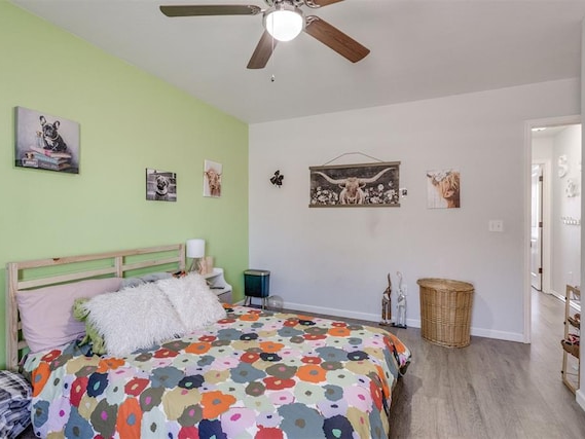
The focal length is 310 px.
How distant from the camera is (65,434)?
5.04 feet

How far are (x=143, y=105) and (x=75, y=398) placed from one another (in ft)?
7.67

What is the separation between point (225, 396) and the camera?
1379 mm

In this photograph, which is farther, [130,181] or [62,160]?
[130,181]

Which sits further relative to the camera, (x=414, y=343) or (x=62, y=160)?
(x=414, y=343)

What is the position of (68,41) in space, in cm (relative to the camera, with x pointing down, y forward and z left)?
(-129, 217, 163)

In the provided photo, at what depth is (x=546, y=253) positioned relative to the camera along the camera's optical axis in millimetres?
5067

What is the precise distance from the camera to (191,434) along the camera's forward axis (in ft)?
4.11

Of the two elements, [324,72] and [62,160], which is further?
[324,72]

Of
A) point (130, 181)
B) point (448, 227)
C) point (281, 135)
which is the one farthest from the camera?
point (281, 135)

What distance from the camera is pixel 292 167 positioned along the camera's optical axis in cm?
418

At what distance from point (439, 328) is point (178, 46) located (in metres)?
3.45

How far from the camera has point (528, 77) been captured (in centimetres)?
297

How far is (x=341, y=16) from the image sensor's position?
6.69 feet

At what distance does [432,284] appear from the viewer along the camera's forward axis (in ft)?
11.0

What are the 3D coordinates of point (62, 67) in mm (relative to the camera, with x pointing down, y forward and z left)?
(-1086, 2139, 1647)

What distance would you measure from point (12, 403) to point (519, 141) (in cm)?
447

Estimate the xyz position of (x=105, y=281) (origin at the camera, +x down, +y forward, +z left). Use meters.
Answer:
(0.46, 2.23, 1.39)

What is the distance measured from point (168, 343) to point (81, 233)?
3.61ft

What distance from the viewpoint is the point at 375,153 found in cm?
375

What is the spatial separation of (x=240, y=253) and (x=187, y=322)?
2.07 metres

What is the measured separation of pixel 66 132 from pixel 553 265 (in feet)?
21.2

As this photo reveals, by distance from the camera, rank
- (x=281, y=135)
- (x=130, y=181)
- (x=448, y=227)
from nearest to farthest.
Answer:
(x=130, y=181) < (x=448, y=227) < (x=281, y=135)
